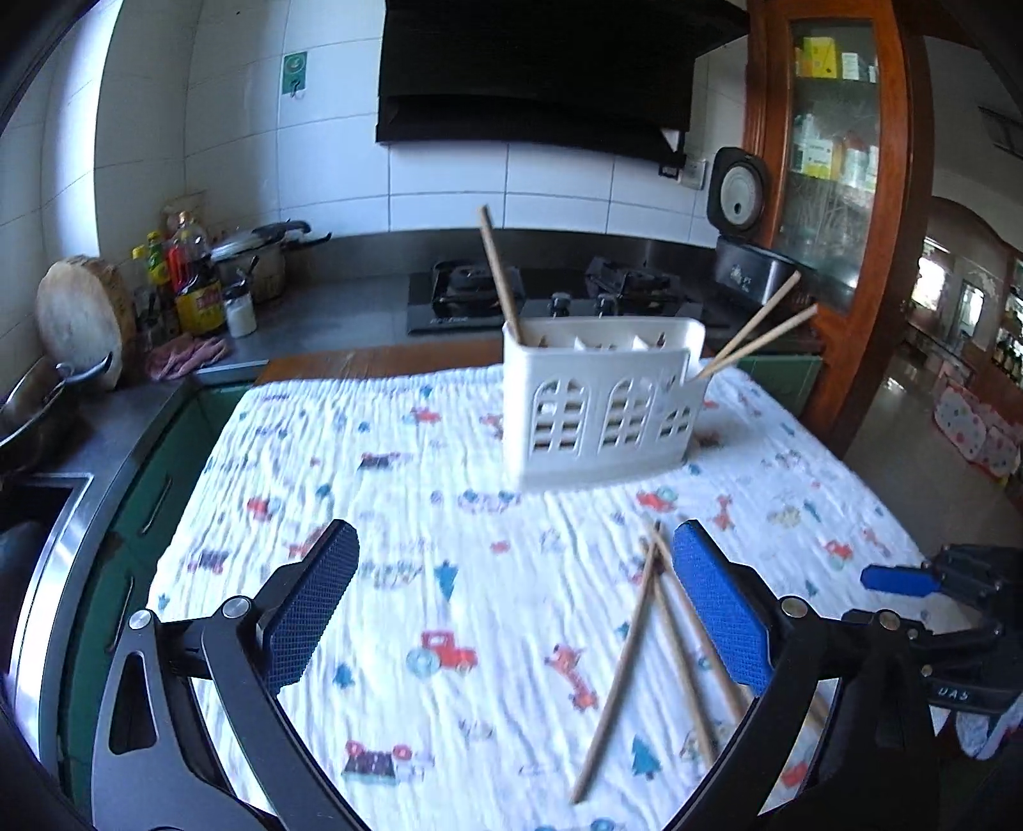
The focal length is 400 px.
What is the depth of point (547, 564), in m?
0.29
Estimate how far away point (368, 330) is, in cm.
69.0
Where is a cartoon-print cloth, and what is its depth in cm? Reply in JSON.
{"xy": [456, 682], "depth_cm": 20.6}
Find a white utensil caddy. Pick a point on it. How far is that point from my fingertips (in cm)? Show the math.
Where the fingertips would meet: at (515, 516), depth ~ 13.1 cm
White utensil caddy: at (601, 405), depth ~ 31.5 cm
Forward = object depth - fingertip depth = 31.5 - 13.1 = 18.4 cm
Right of the fingertips ~ 7.0 cm
Down from the fingertips ~ -4.1 cm
Total distance = sqrt(forward**2 + right**2 + down**2) = sqrt(18.4**2 + 7.0**2 + (-4.1)**2) = 20.1 cm
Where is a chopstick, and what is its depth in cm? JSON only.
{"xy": [804, 316], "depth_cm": 25.9}
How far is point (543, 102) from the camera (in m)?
0.81
